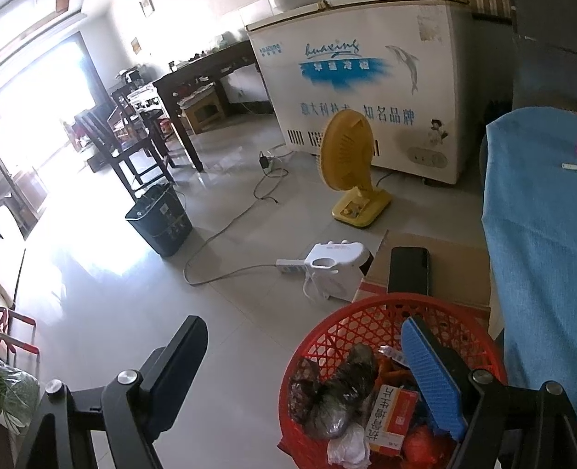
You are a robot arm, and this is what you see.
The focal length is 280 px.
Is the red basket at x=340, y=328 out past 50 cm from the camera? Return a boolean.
False
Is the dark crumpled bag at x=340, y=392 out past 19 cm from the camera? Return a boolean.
True
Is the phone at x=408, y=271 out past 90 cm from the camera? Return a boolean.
False
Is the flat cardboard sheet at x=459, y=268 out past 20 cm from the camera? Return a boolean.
True
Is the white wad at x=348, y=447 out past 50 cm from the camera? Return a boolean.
False
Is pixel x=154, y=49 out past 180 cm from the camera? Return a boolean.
True
